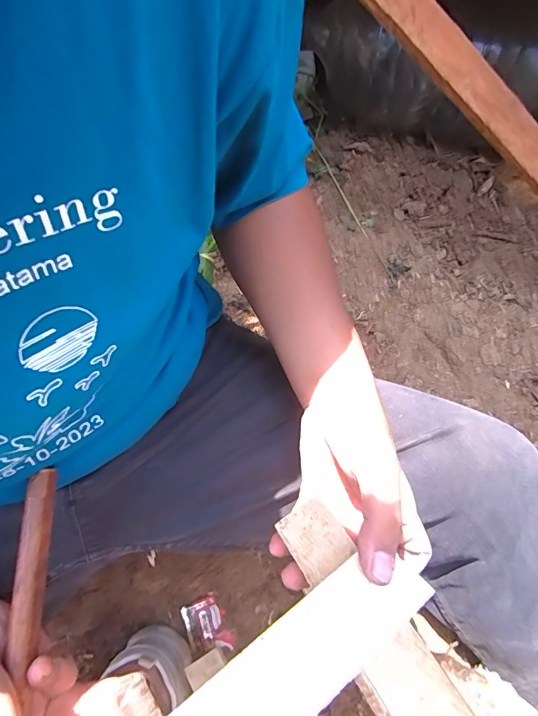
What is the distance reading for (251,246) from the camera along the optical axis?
336 millimetres

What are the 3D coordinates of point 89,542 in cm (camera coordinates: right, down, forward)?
(-13.9, 14.3, 32.0)

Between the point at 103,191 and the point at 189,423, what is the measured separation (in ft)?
0.683

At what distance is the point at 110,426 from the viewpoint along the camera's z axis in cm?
28.2

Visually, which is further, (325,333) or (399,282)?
(399,282)

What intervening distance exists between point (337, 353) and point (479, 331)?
492 mm

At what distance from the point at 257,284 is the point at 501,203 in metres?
0.643

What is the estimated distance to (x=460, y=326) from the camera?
68.4 cm

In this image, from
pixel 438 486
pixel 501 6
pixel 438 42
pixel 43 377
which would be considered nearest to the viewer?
pixel 43 377

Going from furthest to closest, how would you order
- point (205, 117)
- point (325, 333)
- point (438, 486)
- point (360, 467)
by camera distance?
point (438, 486) > point (325, 333) > point (360, 467) > point (205, 117)

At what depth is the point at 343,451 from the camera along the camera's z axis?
0.892 feet

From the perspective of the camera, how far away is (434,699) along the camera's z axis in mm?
233

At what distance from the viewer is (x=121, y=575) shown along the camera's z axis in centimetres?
48.9

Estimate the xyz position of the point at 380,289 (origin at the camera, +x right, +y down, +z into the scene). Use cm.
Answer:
(18.3, -11.3, 67.6)

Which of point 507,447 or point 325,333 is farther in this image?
point 507,447

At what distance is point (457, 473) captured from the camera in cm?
36.4

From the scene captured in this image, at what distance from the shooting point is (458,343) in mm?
672

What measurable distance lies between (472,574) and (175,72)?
0.474 metres

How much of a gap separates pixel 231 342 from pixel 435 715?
0.318m

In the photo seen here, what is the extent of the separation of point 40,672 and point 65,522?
9.0cm

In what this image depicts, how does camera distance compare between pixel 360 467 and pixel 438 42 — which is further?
pixel 438 42

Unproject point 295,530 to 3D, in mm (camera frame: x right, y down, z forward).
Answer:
(18, 117, 280)

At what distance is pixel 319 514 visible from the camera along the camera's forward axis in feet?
0.929
